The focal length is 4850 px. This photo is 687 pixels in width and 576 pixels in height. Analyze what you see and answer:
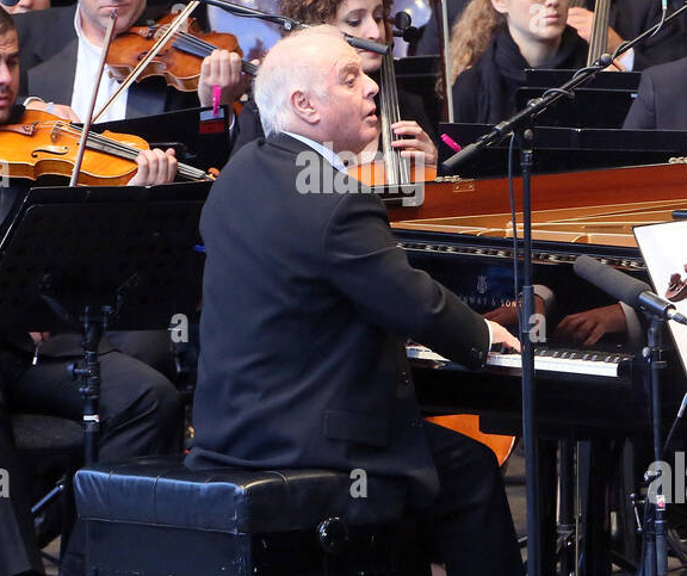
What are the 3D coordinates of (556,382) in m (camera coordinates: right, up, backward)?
(0.40, -0.18, -9.19)

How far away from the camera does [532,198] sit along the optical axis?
34.1 feet

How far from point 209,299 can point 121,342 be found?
7.94ft

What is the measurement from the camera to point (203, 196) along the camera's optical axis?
32.4 ft

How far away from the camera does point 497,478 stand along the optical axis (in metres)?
9.37

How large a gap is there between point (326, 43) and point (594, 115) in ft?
8.21

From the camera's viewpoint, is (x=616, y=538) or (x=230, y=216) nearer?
(x=230, y=216)

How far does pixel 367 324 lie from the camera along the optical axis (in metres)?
8.90

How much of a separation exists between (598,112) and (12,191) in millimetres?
1425

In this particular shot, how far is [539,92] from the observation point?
415 inches

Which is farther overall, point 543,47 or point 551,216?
point 543,47

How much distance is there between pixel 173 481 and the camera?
28.8 feet

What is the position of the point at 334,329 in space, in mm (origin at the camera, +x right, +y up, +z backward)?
(-16, -77, -8884)

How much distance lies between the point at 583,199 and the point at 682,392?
1.31m

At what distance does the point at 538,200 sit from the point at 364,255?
1671mm

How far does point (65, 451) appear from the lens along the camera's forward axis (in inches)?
426

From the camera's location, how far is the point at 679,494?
34.6 ft

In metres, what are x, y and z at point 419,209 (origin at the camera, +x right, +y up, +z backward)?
(0.16, 0.17, -10.46)

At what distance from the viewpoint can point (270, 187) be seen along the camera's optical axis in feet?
29.2

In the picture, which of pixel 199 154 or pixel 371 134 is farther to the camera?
pixel 199 154

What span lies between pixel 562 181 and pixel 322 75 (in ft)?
4.60
